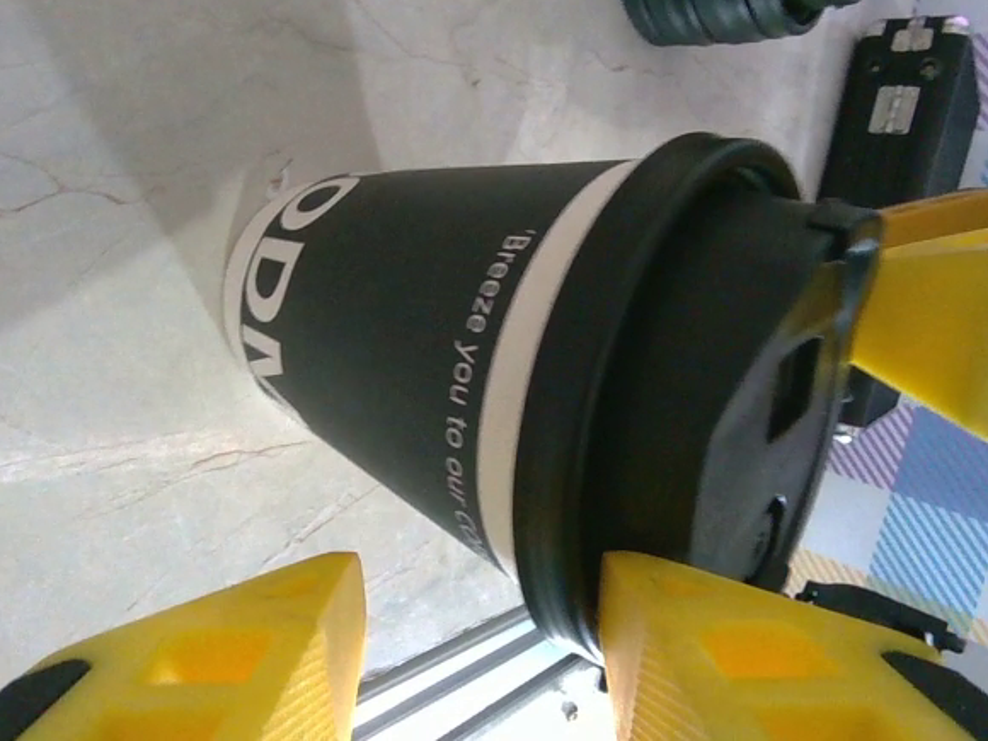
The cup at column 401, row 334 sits four centimetres from the gripper's fingertips.
